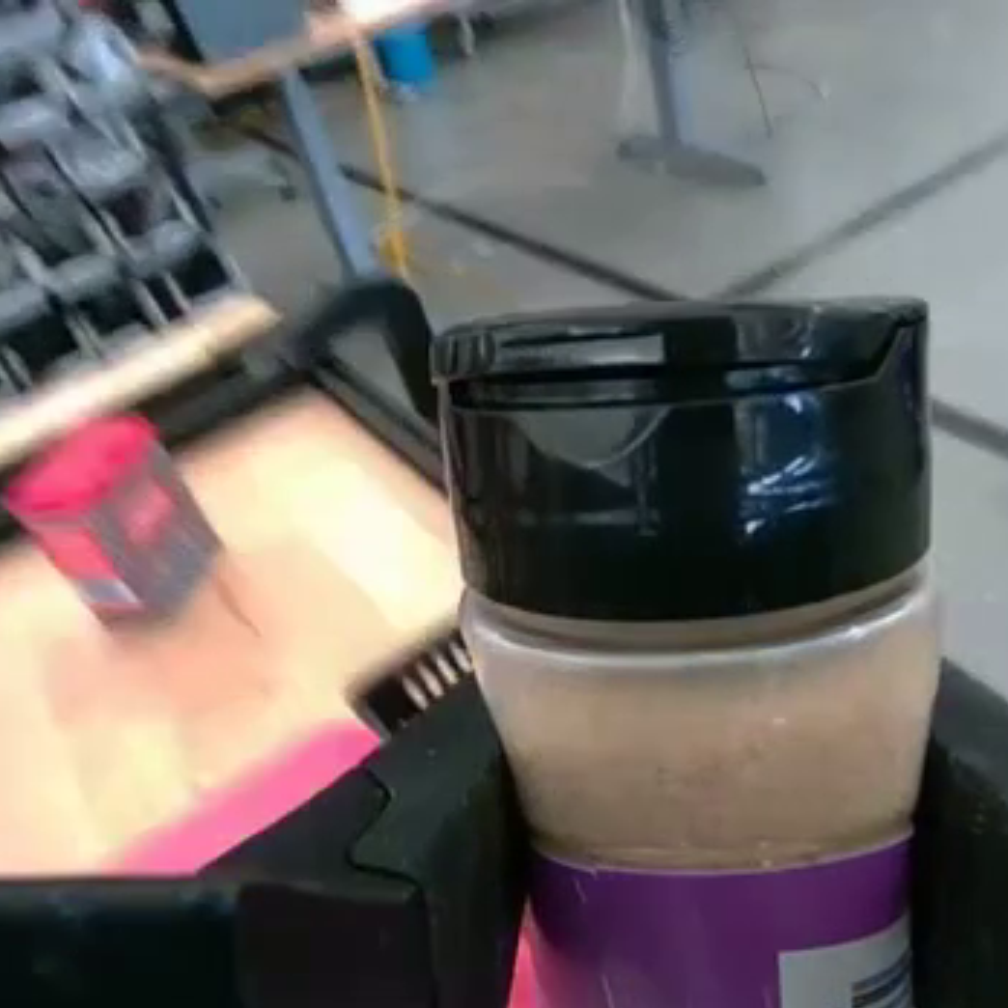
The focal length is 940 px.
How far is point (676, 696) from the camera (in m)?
0.071
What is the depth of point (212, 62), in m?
1.891
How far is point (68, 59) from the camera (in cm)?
180.2
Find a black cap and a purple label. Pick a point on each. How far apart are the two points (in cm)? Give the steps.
Black cap: pixel (682, 447), depth ≈ 6.7 cm
Purple label: pixel (676, 913), depth ≈ 7.4 cm
Offset in the image plane ≈ 3.6 cm
Depth offset = 7.4 - 6.7 = 0.7 cm
Straight-line distance = sqrt(offset in the image plane^2 + depth offset^2) = sqrt(3.6^2 + 0.7^2) = 3.7 cm
